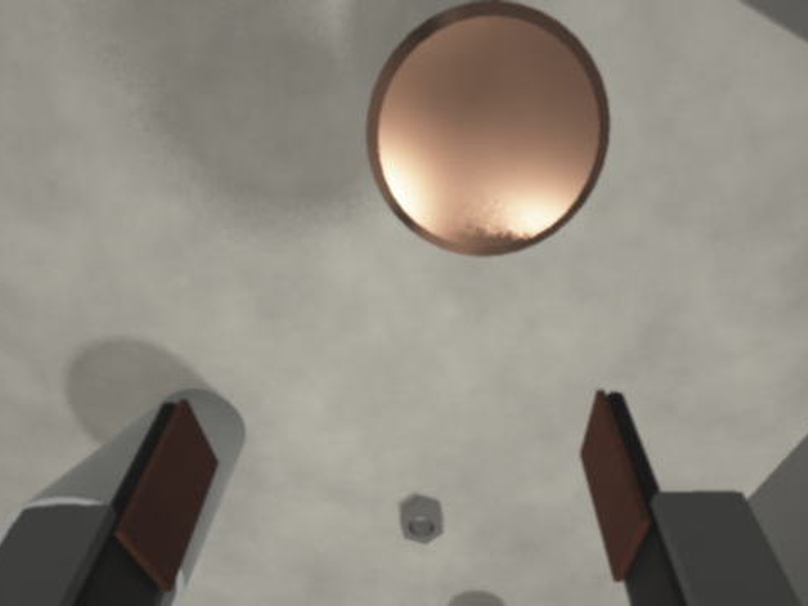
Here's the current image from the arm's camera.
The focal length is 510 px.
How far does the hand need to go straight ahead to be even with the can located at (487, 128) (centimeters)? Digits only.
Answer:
6.4
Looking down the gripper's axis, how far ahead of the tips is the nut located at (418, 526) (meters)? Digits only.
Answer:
0.100
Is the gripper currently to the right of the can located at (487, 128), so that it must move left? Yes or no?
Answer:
no
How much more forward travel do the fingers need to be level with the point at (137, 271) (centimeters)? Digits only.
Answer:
16.3
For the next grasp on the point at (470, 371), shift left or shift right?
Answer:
right
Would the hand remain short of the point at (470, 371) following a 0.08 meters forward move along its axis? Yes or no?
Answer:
yes
